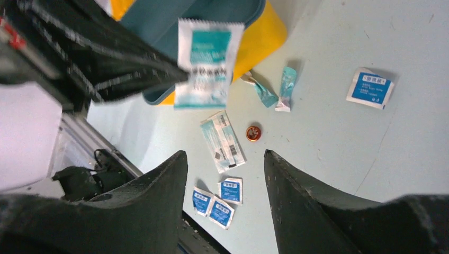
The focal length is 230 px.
**If a point cloud filter discards everything nearer than a cutoff distance, which of the white pouch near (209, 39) or the blue packet near (289, 72) could survive while the other is cut?
a) the blue packet b) the white pouch**
a

**If this photo were printed on thin paper and held up to a light, would the blue packet near (289, 72) look to the right or left of the white pouch when seen from the front?
a) left b) right**
b

**In a left-right flipped copy of this picture, which side would the white pouch be on relative to the blue packet near (289, 72), left or right?
a) right b) left**
a

**If the blue packet near (289, 72) were moved to exactly where the white pouch is, would it look smaller in the photo?
a) yes b) no**
b

